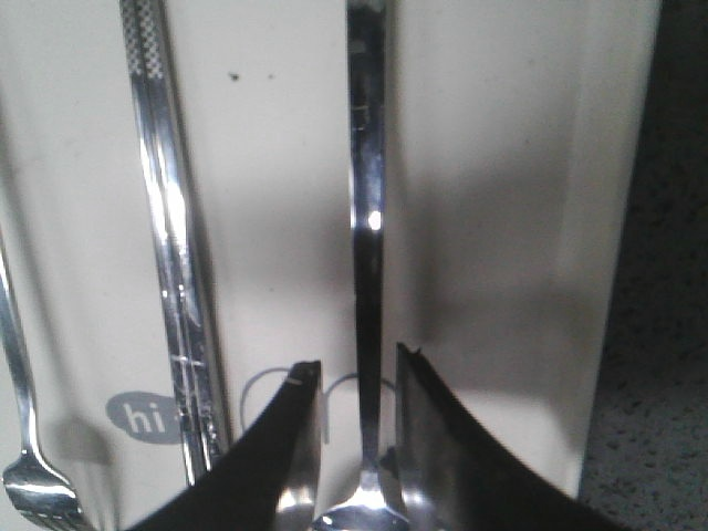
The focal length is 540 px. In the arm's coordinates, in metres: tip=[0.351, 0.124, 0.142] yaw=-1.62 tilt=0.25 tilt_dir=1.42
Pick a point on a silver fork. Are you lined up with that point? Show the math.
Silver fork: pixel (42, 495)
Where the gripper would land: (383, 353)
Error right in the picture ≈ -0.096 m
Error up in the picture ≈ -0.046 m
Picture right, in the arm's axes = (cos(yaw), sin(yaw)) = (cos(-1.62), sin(-1.62)) = (-0.049, -0.999)
Picture up, in the arm's axes = (-sin(yaw), cos(yaw)) = (0.999, -0.049)
Move = error right · picture right + error up · picture up = -0.096 · (-0.049, -0.999) + (-0.046) · (0.999, -0.049) = (-0.041, 0.098) m
Goal = tip + move = (0.351, 0.124) + (-0.041, 0.098) = (0.310, 0.222) m
Length of the move = √((-0.041)² + 0.098²) = 0.106 m
Lined up (within 0.02 m)? 0.106 ≥ 0.02, so no
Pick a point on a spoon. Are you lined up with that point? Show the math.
Spoon: pixel (367, 511)
Where the gripper would land: (383, 353)
Error right in the picture ≈ -0.005 m
Error up in the picture ≈ -0.048 m
Picture right, in the arm's axes = (cos(yaw), sin(yaw)) = (cos(-1.62), sin(-1.62)) = (-0.049, -0.999)
Picture up, in the arm's axes = (-sin(yaw), cos(yaw)) = (0.999, -0.049)
Move = error right · picture right + error up · picture up = -0.005 · (-0.049, -0.999) + (-0.048) · (0.999, -0.049) = (-0.048, 0.007) m
Goal = tip + move = (0.351, 0.124) + (-0.048, 0.007) = (0.303, 0.131) m
Length of the move = √((-0.048)² + 0.007²) = 0.049 m
Lined up (within 0.02 m)? 0.049 ≥ 0.02, so no
